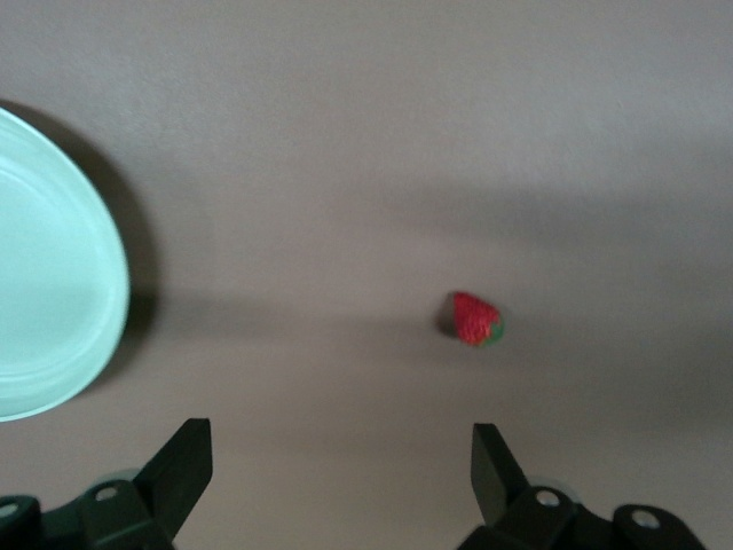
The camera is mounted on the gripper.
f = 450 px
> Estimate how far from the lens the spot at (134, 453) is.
12 inches
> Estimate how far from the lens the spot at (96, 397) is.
12 inches
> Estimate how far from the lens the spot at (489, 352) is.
12 inches
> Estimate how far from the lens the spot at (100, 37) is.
10 inches
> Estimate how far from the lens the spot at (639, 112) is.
11 inches
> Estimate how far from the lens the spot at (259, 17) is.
10 inches
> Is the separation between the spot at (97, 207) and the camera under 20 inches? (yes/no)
Yes
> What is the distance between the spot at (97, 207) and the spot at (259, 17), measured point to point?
6 inches
